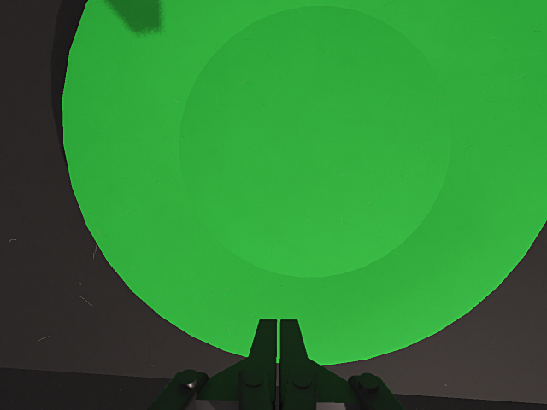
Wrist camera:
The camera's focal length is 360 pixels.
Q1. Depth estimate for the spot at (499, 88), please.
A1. 18.1 centimeters.

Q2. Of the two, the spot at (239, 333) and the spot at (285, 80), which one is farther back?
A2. The spot at (239, 333).

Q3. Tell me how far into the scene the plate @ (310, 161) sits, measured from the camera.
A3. 20.0 centimeters.

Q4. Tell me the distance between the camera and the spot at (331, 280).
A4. 22.2 centimeters.

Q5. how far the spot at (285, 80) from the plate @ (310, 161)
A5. 4.5 centimeters.

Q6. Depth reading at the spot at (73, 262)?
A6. 22.4 centimeters.

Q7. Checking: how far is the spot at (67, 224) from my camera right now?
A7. 21.6 centimeters.

